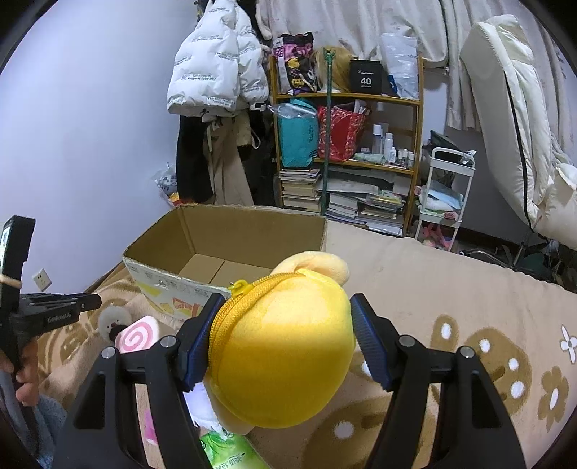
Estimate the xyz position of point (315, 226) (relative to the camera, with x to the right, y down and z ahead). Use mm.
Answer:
(36, -17, 292)

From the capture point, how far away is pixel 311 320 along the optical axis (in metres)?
0.10

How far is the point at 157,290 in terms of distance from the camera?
0.797ft

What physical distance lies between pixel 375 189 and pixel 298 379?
1.06 m

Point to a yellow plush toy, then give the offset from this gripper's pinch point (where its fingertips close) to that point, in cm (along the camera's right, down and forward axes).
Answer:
[285,356], offset (-0.2, 1.4, -4.2)

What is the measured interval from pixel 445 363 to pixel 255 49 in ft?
3.67

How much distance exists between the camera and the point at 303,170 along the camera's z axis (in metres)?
1.05

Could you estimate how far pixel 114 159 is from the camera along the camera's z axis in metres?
0.82

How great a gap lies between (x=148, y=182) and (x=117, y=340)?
1.09 metres

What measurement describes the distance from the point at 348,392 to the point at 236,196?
110.2 cm

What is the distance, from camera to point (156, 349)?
0.06 m

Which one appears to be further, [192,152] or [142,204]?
[142,204]

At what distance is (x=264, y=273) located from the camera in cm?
35.7

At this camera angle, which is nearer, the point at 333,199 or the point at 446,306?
the point at 446,306

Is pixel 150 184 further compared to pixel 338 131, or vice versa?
pixel 150 184

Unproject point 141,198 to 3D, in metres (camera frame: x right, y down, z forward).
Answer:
(-0.806, -0.225, 1.020)

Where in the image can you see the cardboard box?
(230,253)

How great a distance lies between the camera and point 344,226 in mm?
499

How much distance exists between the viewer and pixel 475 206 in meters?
0.97
